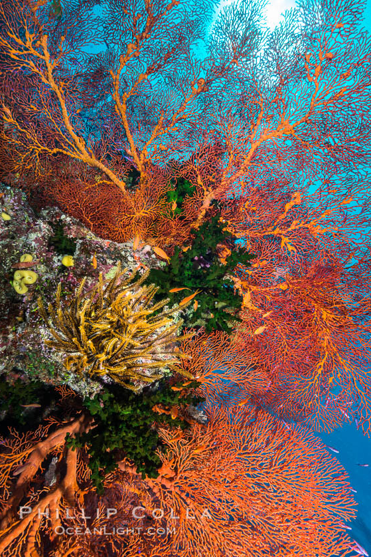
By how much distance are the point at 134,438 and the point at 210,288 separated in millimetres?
1984

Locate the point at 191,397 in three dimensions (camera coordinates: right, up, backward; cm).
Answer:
(8, -157, -301)

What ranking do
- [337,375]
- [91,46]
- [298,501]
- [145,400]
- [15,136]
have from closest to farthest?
[145,400] → [298,501] → [337,375] → [15,136] → [91,46]

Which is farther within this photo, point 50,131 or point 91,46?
point 91,46

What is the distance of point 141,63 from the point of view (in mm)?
3425

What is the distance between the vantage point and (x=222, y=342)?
3.37m

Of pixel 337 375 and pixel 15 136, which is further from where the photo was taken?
pixel 15 136

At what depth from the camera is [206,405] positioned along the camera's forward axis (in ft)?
10.8

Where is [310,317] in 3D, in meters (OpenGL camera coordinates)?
(1.89, -0.59, -3.44)

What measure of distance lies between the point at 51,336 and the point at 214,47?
5137 mm

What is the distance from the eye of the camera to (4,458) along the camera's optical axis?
2117mm

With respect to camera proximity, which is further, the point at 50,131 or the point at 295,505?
the point at 50,131

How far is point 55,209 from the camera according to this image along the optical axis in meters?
3.18

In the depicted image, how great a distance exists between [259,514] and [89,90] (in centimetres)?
664

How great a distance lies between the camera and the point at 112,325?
7.07ft

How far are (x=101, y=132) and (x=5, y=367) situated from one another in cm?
359

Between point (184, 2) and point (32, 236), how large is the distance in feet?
14.6

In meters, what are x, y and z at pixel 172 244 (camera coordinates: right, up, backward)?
(-0.21, 0.57, -3.77)

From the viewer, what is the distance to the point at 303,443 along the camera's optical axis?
3.09 meters

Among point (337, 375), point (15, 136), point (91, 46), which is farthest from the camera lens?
point (91, 46)

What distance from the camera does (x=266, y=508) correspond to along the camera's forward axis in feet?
8.66

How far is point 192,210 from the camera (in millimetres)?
3823

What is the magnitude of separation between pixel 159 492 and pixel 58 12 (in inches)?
308
